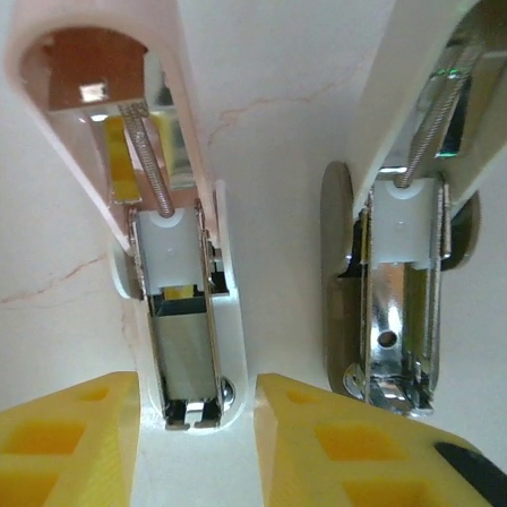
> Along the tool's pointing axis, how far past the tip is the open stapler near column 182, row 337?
1.4 cm
